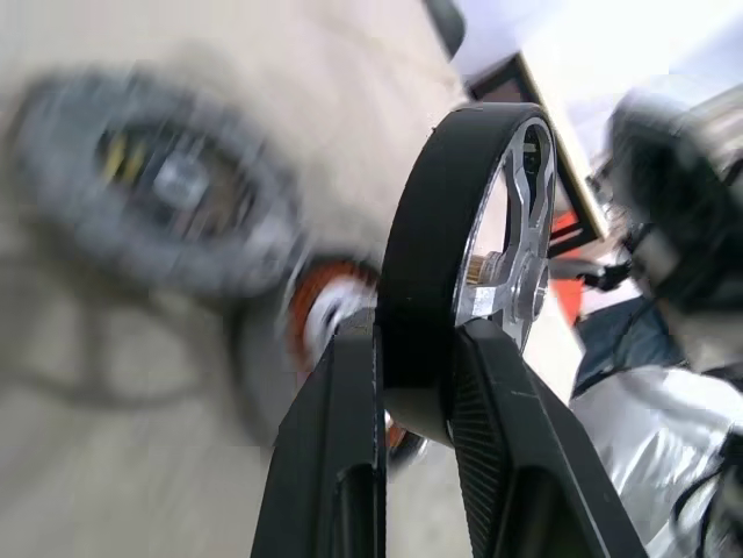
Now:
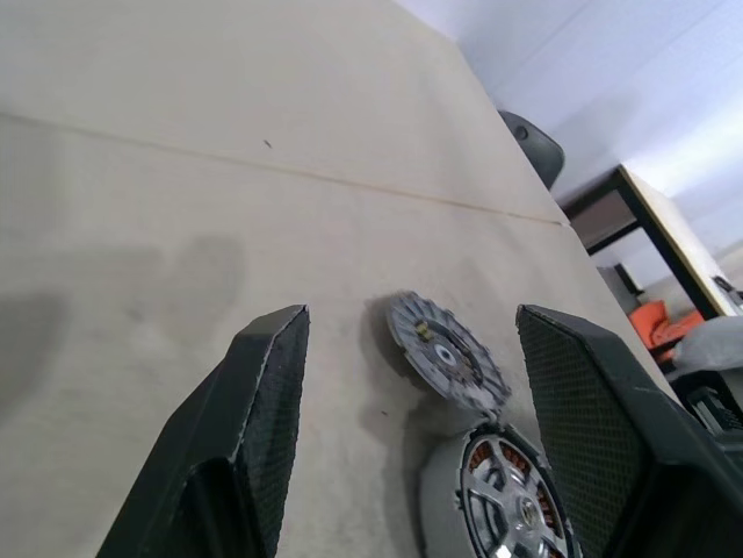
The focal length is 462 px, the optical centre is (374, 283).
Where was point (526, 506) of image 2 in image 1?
hidden
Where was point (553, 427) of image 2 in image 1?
on the gripper
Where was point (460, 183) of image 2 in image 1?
out of view
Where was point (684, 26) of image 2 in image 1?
out of view
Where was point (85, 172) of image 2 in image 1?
out of view
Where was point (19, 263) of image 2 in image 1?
out of view
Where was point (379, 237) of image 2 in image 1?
out of view
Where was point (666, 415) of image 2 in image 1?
on the gripper
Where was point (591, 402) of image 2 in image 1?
on the gripper
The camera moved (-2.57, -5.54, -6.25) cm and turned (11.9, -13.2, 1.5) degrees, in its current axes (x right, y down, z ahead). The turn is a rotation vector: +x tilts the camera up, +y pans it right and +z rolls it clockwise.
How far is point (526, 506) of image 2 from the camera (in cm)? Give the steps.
Same point in image 1: hidden, so can't triangulate
Estimated depth ~ 22.4 cm
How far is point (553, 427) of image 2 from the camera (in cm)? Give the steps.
Same point in image 1: it moves with the camera, so can't triangulate
Estimated depth ~ 9.0 cm
